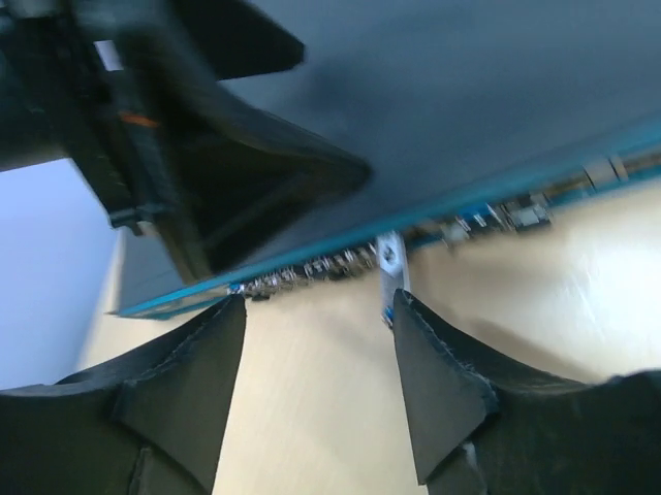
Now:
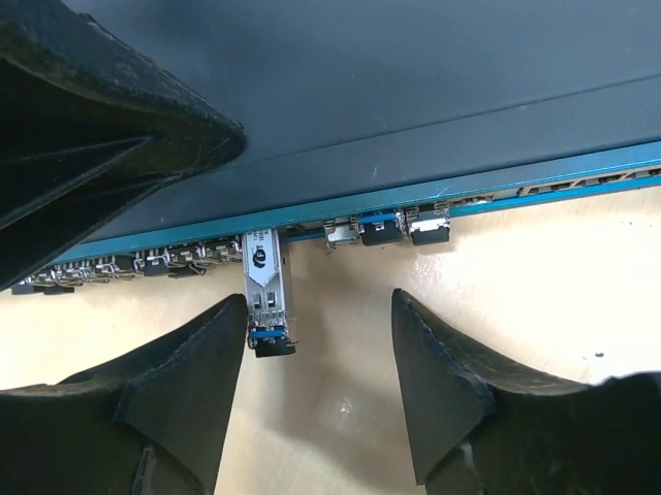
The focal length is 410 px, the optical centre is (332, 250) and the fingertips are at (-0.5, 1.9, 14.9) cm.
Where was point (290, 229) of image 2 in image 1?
[415, 233]
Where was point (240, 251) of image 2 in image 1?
[375, 252]
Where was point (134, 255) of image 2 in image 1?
[304, 263]
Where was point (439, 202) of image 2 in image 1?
[531, 192]
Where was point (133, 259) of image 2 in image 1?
[304, 267]
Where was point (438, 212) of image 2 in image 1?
[539, 207]
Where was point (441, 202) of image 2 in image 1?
[532, 192]
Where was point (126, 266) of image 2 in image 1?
[301, 274]
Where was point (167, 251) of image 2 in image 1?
[326, 258]
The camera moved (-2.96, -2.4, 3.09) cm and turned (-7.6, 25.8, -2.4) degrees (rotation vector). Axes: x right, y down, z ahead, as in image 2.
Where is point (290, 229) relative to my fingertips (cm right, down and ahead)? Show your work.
Same point in image 1: (415, 233)
Lens distortion: small
With the camera's turn undone = (415, 233) rotated by (7.6, -25.8, 2.4) degrees = (229, 176)
Shift in x = 229 - 290 = -61 px
Pixels from centre = 229 - 332 = -103 px
Depth = (focal length × move right - pixels from centre × move ahead) / shift = (410 × (-2.96) - (-103) × 3.09) / (-61) = (-1213.6 - (-318.27)) / (-61) = -895.33 / (-61) = 14.7 cm
Right of the camera = (x - centre x) × depth / focal length = (290 - 332) × 14.7 / 410 = -1.5 cm
Down from the camera = (y - centre y) × depth / focal length = (229 - 250) × 14.7 / 410 = -0.8 cm
Offset = (right, down, depth) - fingertips = (-1.5, -0.8, 14.7) - (-0.5, 1.9, 14.9) = (-1.0, -2.7, -0.2) cm
Between the fingers? no
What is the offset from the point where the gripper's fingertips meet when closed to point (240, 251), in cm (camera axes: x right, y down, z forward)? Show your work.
Same point in image 1: (375, 252)
Lens distortion: small
With the camera's turn undone = (375, 252) rotated by (7.6, -25.8, 2.4) degrees = (185, 193)
Shift in y = 193 - 251 = -58 px
Pixels from centre = 193 - 250 = -57 px
Depth = (focal length × move down - pixels from centre × move ahead) / shift = (410 × (-2.4) - (-57) × 3.09) / (-58) = (-984 - (-176.13)) / (-58) = -807.87 / (-58) = 13.9 cm
Right of the camera = (x - centre x) × depth / focal length = (240 - 332) × 13.9 / 410 = -3.1 cm
Down from the camera = (y - centre y) × depth / focal length = (251 - 250) × 13.9 / 410 = 0.0 cm
Offset = (right, down, depth) - fingertips = (-3.1, 0.0, 13.9) - (-0.5, 1.9, 14.9) = (-2.6, -1.9, -1.0) cm
Between the fingers? no
